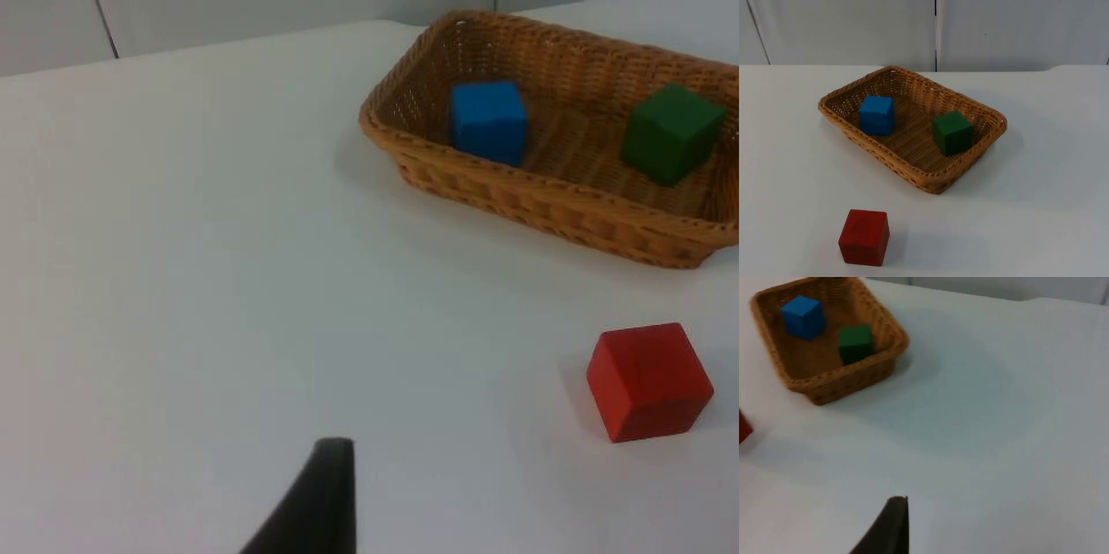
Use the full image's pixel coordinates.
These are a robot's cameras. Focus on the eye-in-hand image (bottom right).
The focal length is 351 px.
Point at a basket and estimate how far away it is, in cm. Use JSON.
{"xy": [849, 380], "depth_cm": 52.0}
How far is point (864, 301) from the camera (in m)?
0.622
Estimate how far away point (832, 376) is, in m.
0.481
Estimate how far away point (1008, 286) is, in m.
0.715
